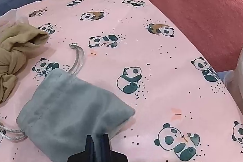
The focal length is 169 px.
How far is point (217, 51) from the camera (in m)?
0.291
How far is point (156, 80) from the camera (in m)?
0.152
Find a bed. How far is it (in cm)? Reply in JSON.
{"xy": [150, 85], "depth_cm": 14.9}
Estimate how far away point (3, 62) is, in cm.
15.9
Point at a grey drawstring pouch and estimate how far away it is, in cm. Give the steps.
Pixel: (74, 107)
Edge pixels: (45, 154), (96, 86)
Size in pixels = sqrt((96 - 45)**2 + (154 - 86)**2) = 85 px
Real size ~ 7.3 cm
Distance = focal length * real size / size in pixels = 169 * 7.3 / 85 = 14.5 cm
